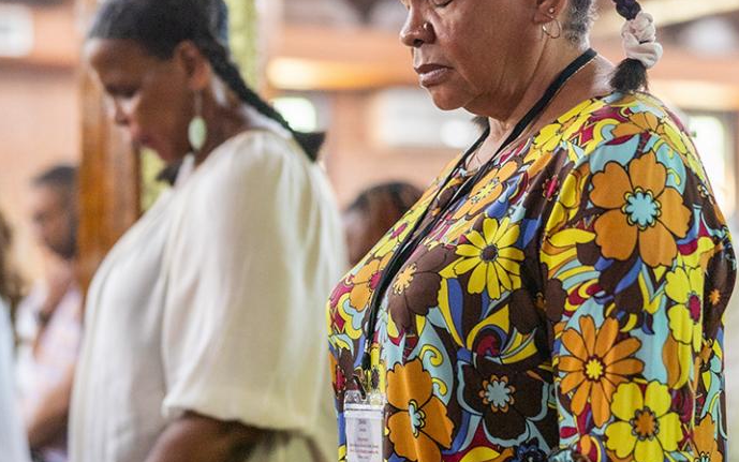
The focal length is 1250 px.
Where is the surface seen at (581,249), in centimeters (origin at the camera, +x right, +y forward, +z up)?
(17, 102, -1)

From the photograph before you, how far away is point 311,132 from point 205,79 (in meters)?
0.19

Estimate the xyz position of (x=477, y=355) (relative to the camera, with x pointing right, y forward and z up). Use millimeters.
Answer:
(93, 1086, -107)

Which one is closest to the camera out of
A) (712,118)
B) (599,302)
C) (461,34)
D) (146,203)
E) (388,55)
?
(599,302)

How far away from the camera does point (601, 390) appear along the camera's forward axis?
39.1 inches

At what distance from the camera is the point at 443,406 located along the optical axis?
110 cm

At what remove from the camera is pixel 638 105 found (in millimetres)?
1089

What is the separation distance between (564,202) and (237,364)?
74 centimetres

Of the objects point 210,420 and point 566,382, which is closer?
point 566,382

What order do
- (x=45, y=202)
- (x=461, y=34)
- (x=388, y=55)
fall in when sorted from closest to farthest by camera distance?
1. (x=461, y=34)
2. (x=45, y=202)
3. (x=388, y=55)

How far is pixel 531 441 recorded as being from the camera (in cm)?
108

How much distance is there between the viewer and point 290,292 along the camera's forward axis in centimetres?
173

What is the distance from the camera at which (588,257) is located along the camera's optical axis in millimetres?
1014

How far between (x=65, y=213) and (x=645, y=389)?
12.0 ft

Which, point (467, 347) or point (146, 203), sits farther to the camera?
point (146, 203)

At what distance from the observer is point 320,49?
8533 mm

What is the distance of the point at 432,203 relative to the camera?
1.29m

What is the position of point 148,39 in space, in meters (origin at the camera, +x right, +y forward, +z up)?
(-0.32, 1.82, 0.28)

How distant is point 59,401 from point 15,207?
5.46m

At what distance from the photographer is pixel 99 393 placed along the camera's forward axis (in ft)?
5.95

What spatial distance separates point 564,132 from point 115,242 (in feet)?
5.32

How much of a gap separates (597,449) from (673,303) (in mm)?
129

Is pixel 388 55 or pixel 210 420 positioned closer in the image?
pixel 210 420
